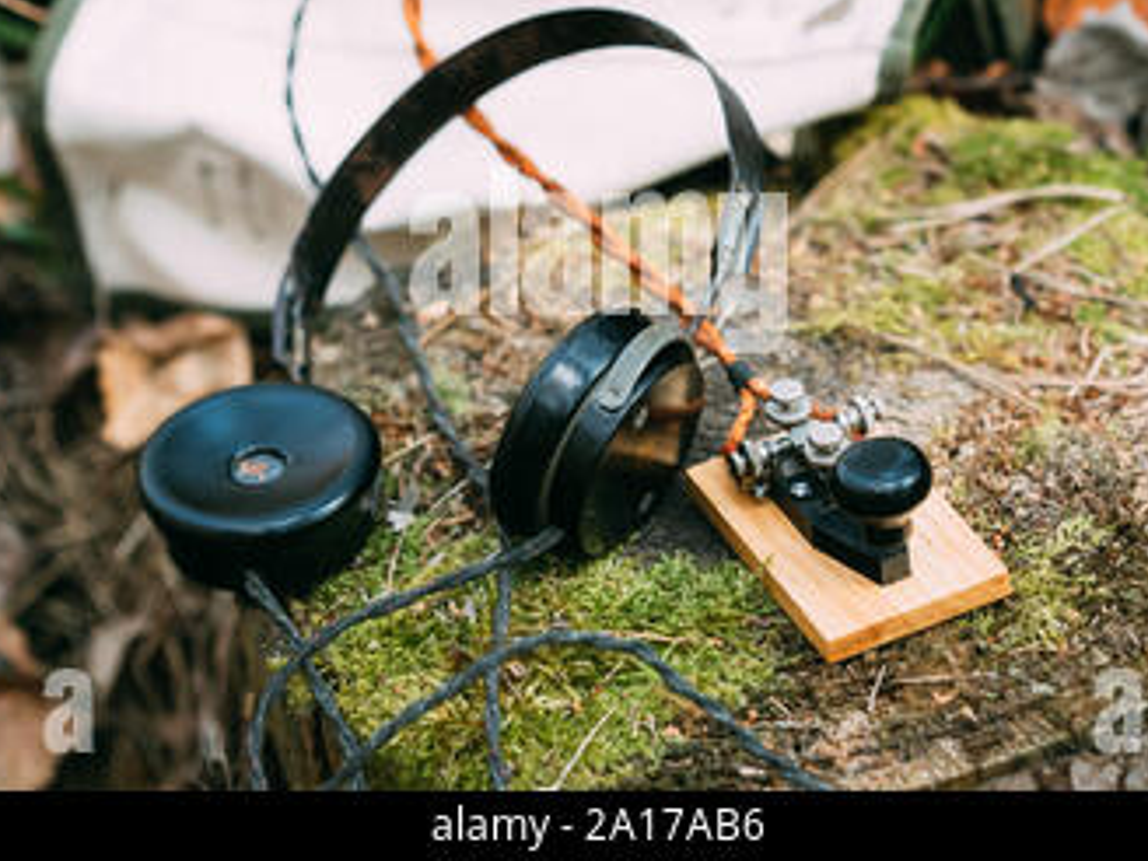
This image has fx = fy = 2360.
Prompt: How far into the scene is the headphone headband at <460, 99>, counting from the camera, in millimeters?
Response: 658 mm

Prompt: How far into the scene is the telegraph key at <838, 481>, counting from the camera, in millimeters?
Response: 588 mm

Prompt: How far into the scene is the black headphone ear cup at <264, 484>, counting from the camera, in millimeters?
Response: 619 mm

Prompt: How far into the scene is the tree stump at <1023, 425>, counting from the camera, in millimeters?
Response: 664 mm

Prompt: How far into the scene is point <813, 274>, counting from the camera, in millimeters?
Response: 726 mm

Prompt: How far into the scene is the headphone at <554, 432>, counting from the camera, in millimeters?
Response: 586 mm

